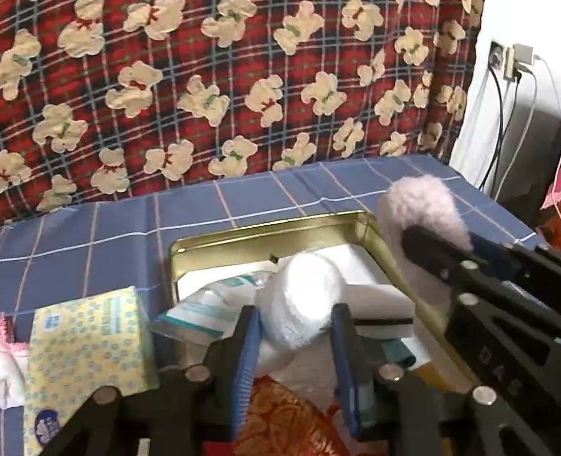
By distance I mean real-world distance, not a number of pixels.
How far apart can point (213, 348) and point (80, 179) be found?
39.2cm

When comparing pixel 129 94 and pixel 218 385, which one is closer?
pixel 218 385

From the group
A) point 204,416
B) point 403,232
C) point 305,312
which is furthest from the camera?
point 403,232

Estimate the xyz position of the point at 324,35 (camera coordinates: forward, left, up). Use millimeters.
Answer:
(393, -61, 285)

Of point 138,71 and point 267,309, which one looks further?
point 138,71

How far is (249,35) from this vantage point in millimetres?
358

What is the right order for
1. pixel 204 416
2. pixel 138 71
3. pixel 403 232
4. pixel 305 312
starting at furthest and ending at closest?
pixel 138 71
pixel 403 232
pixel 305 312
pixel 204 416

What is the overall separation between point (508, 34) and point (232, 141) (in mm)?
743

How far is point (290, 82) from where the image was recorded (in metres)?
0.425

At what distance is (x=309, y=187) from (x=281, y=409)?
357 millimetres

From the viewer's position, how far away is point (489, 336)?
75 millimetres

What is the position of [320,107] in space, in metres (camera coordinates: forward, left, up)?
(0.465, -0.063, 0.192)

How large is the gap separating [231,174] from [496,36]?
70.4 centimetres

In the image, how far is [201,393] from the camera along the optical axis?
72 mm

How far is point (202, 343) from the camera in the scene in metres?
0.172

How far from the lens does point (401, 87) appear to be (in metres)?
0.489

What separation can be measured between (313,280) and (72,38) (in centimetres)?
37.6

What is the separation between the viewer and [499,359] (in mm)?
70

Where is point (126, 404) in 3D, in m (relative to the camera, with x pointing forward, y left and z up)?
(0.068, 0.043, -0.048)

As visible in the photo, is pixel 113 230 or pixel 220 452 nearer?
pixel 220 452

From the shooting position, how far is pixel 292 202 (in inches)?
16.48

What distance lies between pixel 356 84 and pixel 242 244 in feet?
1.121

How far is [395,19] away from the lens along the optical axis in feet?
1.322
